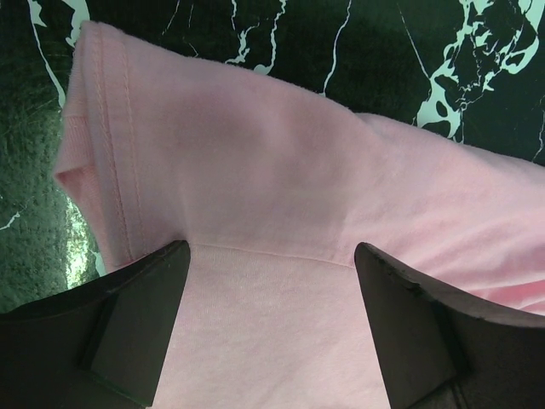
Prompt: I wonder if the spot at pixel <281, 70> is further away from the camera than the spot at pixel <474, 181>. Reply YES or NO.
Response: NO

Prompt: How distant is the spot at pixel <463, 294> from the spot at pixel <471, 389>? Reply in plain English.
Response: I get 2.9 cm.

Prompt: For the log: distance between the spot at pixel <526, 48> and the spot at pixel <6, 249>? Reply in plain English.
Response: ~25.4 cm

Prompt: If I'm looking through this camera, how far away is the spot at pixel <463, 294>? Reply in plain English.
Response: Approximately 8.8 cm.

